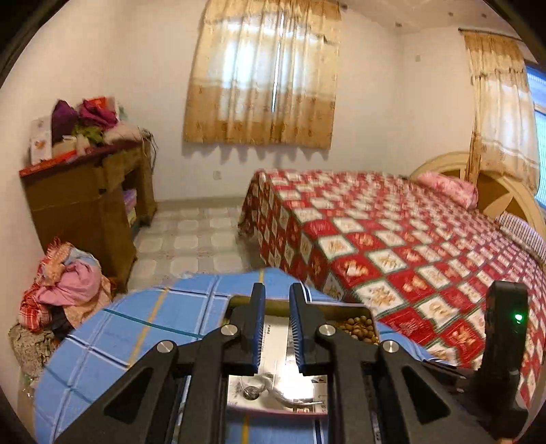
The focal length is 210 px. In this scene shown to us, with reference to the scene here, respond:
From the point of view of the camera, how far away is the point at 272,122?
1805 mm

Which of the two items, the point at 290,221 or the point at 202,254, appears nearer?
the point at 290,221

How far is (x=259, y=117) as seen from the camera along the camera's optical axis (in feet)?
5.73

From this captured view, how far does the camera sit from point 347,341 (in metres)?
0.07

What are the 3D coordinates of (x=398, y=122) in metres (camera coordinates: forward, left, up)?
(2.092, -1.593, 1.457)

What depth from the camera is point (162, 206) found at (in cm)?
191.4

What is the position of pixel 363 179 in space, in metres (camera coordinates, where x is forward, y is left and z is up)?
(1.343, -0.619, 0.391)

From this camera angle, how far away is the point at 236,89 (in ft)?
5.09

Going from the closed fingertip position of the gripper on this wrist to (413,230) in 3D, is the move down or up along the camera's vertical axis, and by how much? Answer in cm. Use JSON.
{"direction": "up", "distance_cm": 5.4}

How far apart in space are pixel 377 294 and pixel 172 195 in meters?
2.06

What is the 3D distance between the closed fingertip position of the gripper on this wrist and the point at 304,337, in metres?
0.06

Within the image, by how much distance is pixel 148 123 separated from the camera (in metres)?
1.48

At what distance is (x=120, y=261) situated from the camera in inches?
38.22

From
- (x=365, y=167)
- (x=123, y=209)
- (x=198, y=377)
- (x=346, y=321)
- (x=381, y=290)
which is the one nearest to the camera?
(x=198, y=377)

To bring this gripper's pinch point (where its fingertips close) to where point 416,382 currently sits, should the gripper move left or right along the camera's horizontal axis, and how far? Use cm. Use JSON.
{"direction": "right", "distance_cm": 4.9}

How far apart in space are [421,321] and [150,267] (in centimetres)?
142.0

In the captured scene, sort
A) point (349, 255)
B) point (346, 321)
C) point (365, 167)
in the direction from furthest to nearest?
point (365, 167) → point (349, 255) → point (346, 321)

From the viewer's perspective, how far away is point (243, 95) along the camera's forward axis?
159.7 centimetres

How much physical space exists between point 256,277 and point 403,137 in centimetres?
269.7

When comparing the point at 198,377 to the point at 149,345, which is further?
the point at 149,345

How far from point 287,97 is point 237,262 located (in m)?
1.57

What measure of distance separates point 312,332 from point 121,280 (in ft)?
4.12

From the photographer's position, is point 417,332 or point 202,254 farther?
point 202,254

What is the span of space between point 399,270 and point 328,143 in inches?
77.78

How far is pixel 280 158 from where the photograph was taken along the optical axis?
2088mm

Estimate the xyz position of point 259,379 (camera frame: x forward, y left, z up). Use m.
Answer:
(0.211, 0.019, -0.174)

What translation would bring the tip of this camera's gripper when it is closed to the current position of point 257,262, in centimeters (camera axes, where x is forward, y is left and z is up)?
(128.0, 12.2, -14.5)
